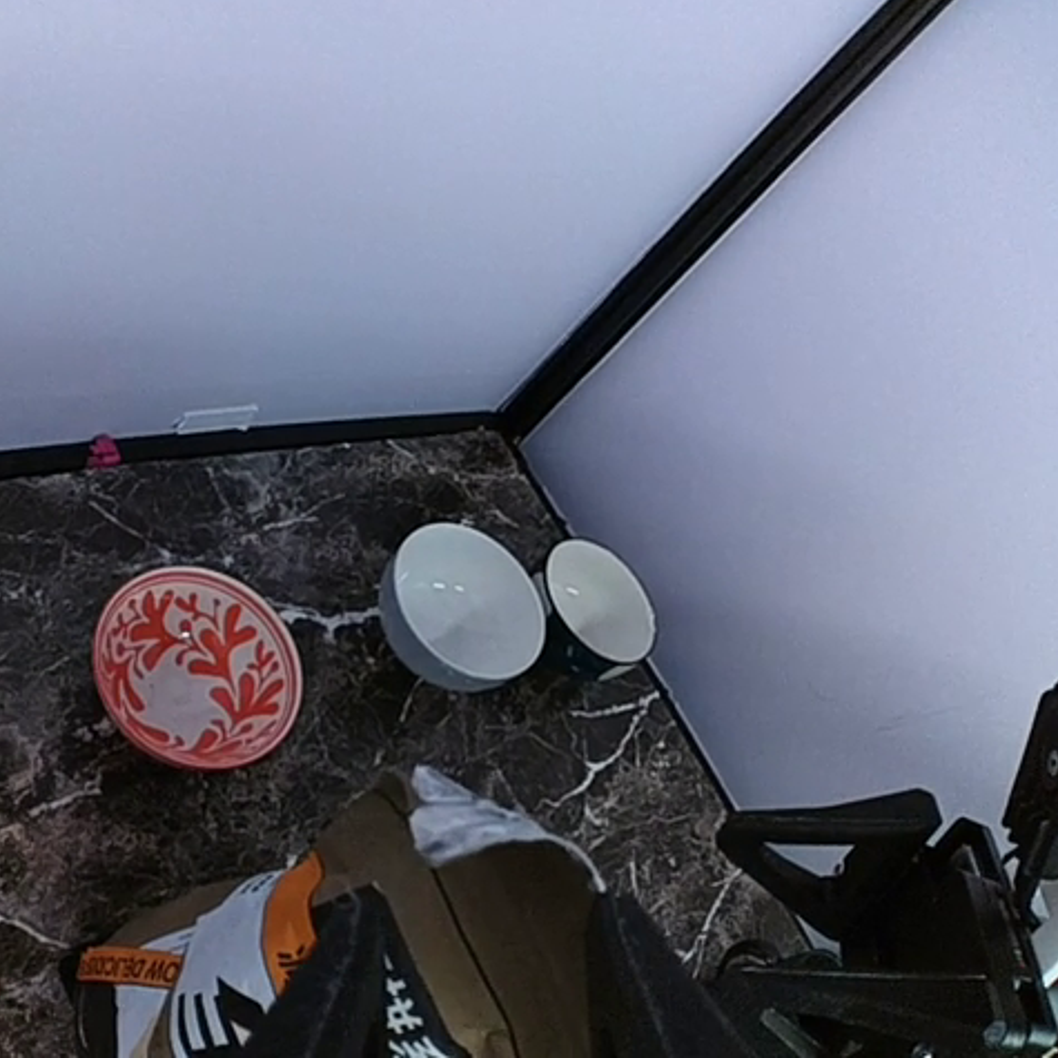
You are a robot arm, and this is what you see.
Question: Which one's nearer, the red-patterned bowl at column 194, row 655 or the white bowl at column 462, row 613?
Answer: the red-patterned bowl

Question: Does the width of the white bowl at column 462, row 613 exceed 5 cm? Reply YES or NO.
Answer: YES

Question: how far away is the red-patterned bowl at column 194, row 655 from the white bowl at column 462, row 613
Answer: 20 cm

